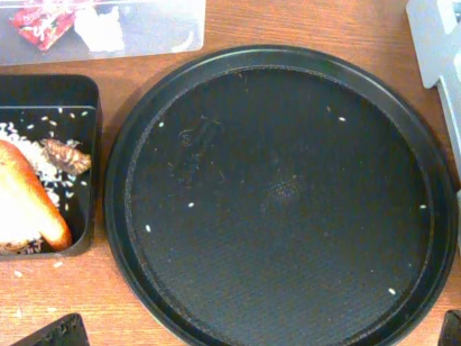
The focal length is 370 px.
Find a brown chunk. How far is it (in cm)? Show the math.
Location: (66, 156)
Edge pixels: (44, 146), (89, 169)
Size in the image = √((89 − 44)² + (169 − 146)²) = 51 px
Actual size ≈ 4.8 cm
Depth = focal length × actual size / size in the image = 370 × 4.8 / 51 = 34.8 cm
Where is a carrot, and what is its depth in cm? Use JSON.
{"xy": [19, 188], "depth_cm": 32.6}
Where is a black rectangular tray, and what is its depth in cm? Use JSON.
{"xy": [3, 82], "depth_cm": 36.2}
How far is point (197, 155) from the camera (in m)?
0.390
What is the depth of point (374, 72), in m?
0.472
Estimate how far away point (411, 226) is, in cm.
39.2
